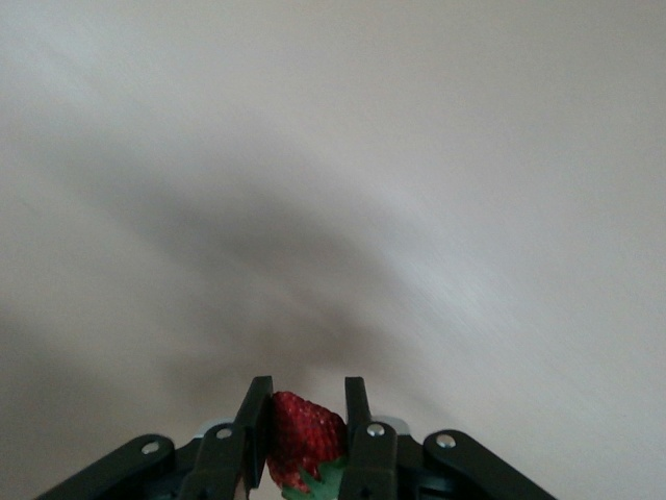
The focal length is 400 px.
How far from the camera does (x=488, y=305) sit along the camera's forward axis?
8.15 inches

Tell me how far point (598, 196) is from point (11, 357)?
32.0cm

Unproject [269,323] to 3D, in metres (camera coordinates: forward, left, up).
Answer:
(0.210, 0.035, -0.037)

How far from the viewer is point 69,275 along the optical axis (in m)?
0.212

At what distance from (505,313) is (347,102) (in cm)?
13.6

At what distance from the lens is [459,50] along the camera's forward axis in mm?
206

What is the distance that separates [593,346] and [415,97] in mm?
158

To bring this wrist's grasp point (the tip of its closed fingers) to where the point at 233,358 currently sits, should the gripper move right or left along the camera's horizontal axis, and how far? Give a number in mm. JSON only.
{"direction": "left", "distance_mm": 43}

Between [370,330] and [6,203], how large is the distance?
0.205 m

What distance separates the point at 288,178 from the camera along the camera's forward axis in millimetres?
208

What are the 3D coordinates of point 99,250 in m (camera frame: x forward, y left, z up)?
(0.212, 0.125, 0.001)

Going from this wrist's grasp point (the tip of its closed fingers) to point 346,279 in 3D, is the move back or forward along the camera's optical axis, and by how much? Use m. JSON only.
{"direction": "forward", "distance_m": 0.045}

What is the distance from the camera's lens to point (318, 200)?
0.683ft

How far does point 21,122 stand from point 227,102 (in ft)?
0.364

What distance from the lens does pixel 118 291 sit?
212 mm

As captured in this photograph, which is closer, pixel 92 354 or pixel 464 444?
pixel 464 444

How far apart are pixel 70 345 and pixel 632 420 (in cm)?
29.7

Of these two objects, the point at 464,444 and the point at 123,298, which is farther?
the point at 123,298

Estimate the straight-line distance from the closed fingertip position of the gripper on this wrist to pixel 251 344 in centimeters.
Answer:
5.9

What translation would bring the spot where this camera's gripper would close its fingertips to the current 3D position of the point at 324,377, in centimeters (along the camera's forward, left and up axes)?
(4.6, -0.5, -0.6)

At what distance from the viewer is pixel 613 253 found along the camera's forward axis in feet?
0.673

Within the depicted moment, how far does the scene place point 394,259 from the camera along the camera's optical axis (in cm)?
20.8

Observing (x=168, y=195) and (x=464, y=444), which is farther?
(x=168, y=195)

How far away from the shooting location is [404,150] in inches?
8.16

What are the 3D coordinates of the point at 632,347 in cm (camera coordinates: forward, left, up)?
(20.5, -15.3, -4.9)
